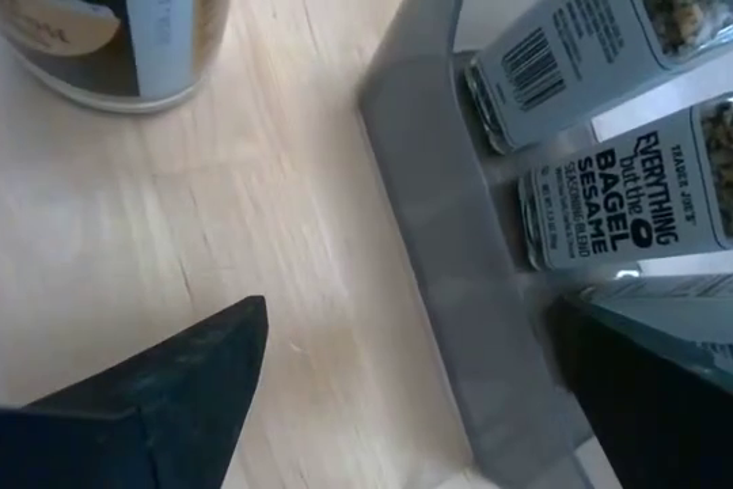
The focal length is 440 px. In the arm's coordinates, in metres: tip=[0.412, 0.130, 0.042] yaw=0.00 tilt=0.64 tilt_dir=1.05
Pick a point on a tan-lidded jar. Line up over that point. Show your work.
Tan-lidded jar: pixel (122, 53)
Going straight down, the gripper lands at: (353, 322)
Error right in the picture ≈ -0.071 m
Error up in the picture ≈ 0.060 m
Picture right, in the arm's axes = (cos(yaw), sin(yaw)) = (cos(0.00), sin(0.00)) = (1.000, 0.000)
Picture up, in the arm's axes = (-sin(yaw), cos(yaw)) = (0.000, 1.000)
Move = error right · picture right + error up · picture up = -0.071 · (1.000, 0.000) + 0.060 · (0.000, 1.000) = (-0.071, 0.060) m
Target = tip + move = (0.412, 0.130) + (-0.071, 0.060) = (0.341, 0.190) m
Length of the move = √((-0.071)² + 0.060²) = 0.093 m
Already lined up (within 0.02 m)? 0.093 ≥ 0.02, so no
